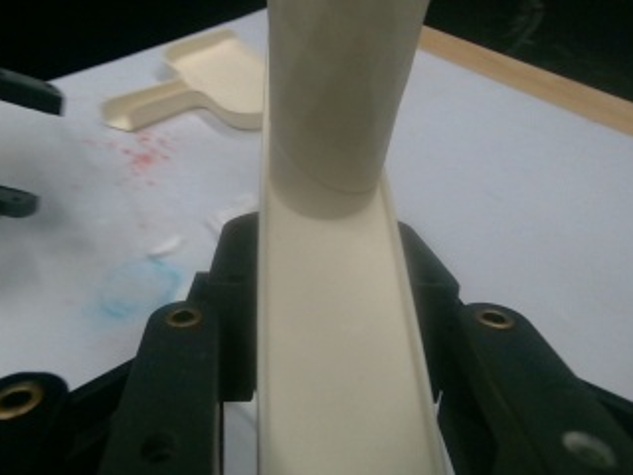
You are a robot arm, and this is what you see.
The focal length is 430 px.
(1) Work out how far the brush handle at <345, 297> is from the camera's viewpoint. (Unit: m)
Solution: I'd estimate 0.079 metres.
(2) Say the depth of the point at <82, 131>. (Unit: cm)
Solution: Roughly 36.2 centimetres.
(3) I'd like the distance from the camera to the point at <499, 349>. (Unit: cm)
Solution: Roughly 6.7 centimetres.
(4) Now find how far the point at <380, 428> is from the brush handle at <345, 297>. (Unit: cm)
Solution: Approximately 2.3 centimetres.
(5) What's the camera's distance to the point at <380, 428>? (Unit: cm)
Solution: That's 6.5 centimetres.
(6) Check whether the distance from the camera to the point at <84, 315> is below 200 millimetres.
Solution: No.
